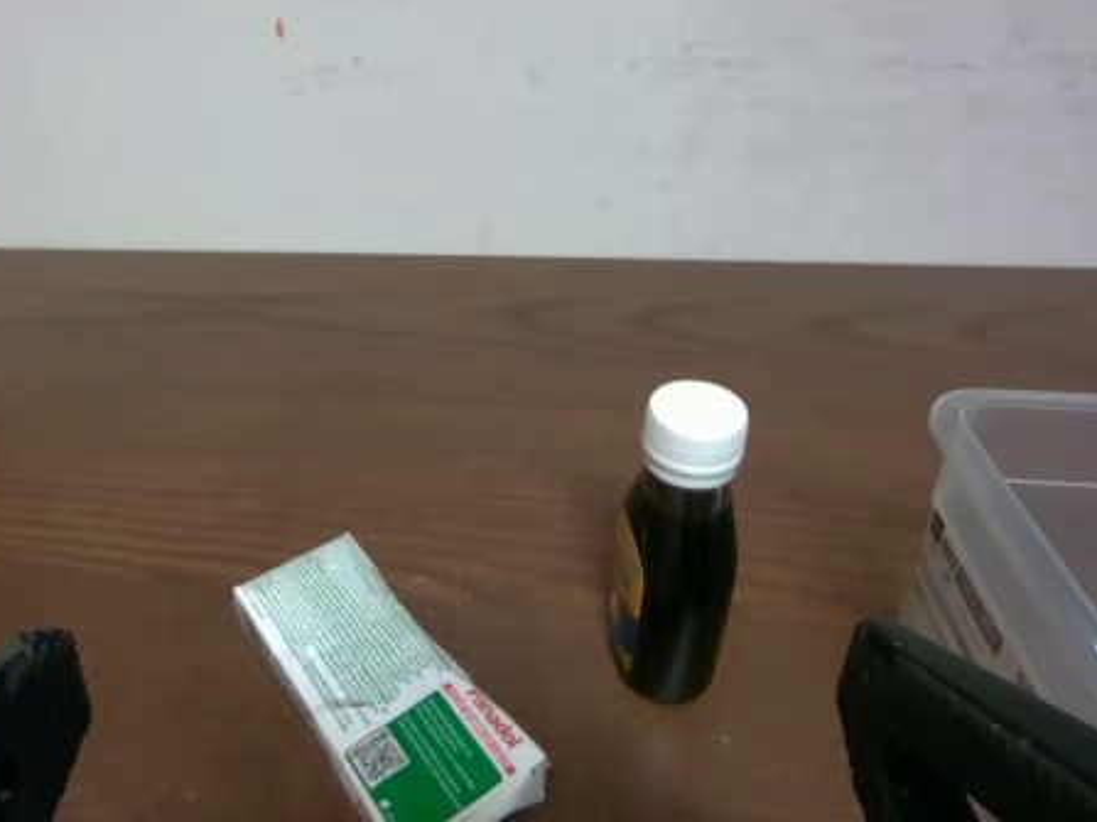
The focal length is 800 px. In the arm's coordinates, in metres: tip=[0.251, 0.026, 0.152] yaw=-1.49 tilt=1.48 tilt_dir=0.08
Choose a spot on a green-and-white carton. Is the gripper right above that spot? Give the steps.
Green-and-white carton: pixel (433, 756)
Where the gripper would land: below the image
Error right in the image ≈ -0.003 m
Error up in the image ≈ 0.075 m
Image right, in the arm's axes = (cos(yaw), sin(yaw)) = (cos(-1.49), sin(-1.49)) = (0.081, -0.997)
Image up, in the arm's axes = (-sin(yaw), cos(yaw)) = (0.997, 0.081)
Move = error right × image right + error up × image up = -0.003 × (0.081, -0.997) + 0.075 × (0.997, 0.081) = (0.075, 0.009) m
Goal = tip + move = (0.251, 0.026) + (0.075, 0.009) = (0.326, 0.035) m
Distance to move = √(0.075² + 0.009²) = 0.076 m
Lined up (within 0.02 m)? 0.076 ≥ 0.02, so no
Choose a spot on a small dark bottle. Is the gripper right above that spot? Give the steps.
Small dark bottle: pixel (673, 560)
Where the gripper would land: below the image
Error right in the image ≈ 0.071 m
Error up in the image ≈ 0.117 m
Image right, in the arm's axes = (cos(yaw), sin(yaw)) = (cos(-1.49), sin(-1.49)) = (0.081, -0.997)
Image up, in the arm's axes = (-sin(yaw), cos(yaw)) = (0.997, 0.081)
Move = error right × image right + error up × image up = 0.071 × (0.081, -0.997) + 0.117 × (0.997, 0.081) = (0.122, -0.061) m
Goal = tip + move = (0.251, 0.026) + (0.122, -0.061) = (0.373, -0.035) m
Distance to move = √(0.122² + (-0.061)²) = 0.136 m
Lined up (within 0.02 m)? 0.136 ≥ 0.02, so no
